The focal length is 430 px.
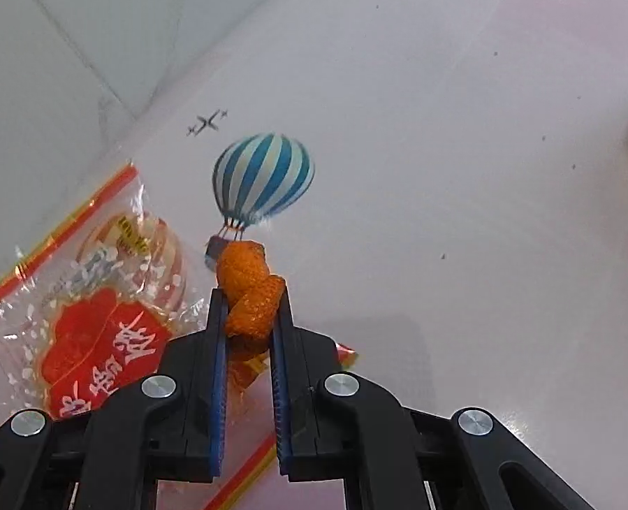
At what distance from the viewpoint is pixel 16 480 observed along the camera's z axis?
47 millimetres

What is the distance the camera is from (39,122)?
0.733ft

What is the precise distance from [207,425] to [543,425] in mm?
130

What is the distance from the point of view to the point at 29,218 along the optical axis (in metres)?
0.257

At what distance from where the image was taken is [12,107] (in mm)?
203

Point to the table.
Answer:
(453, 229)

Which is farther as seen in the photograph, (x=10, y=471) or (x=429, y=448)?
(x=429, y=448)

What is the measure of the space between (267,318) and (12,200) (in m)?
0.241

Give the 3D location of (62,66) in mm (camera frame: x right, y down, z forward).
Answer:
(-153, -114, 213)

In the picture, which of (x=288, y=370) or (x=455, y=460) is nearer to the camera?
(x=455, y=460)

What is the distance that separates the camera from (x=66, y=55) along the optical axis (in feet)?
0.691

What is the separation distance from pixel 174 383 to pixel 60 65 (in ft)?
0.762

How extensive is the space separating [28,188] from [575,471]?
0.341 metres

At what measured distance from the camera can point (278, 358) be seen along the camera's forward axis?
9.2 cm

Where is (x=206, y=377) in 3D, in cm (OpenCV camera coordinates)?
(-2.1, 2.5, 8.3)

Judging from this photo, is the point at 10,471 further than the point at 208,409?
No

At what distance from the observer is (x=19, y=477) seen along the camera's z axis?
48mm

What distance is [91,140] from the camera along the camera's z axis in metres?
0.260
